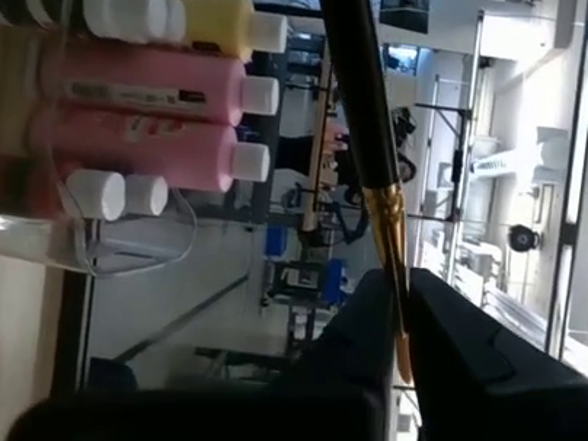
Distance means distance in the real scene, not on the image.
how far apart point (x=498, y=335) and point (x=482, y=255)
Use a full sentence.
The 3D distance between point (x=498, y=335) and point (x=482, y=255) comes to 2.81 metres.
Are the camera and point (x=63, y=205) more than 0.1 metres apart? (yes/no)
yes
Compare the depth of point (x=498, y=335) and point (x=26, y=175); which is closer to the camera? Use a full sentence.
Of point (x=498, y=335) and point (x=26, y=175), the one in front from the camera's view is point (x=498, y=335).
